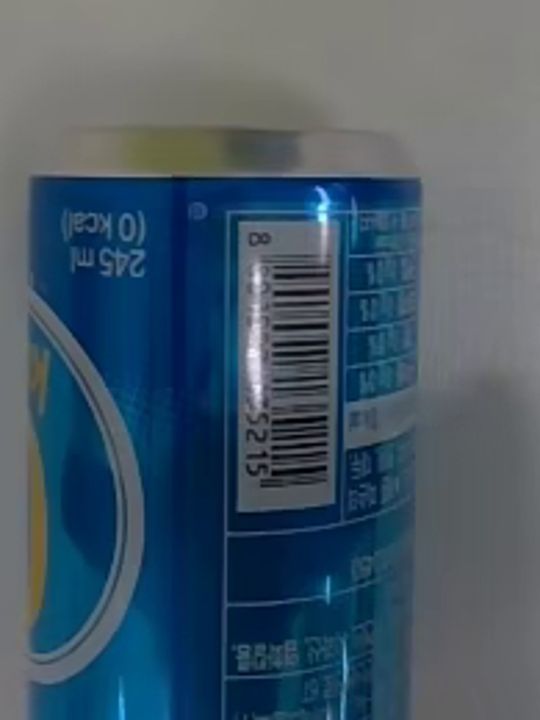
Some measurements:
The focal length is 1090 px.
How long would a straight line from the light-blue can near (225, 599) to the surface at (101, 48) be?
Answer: approx. 3.4in
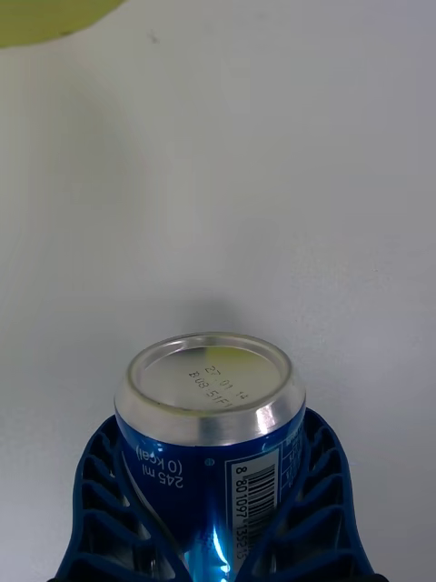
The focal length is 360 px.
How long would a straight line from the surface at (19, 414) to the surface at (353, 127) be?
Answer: approx. 7.6in
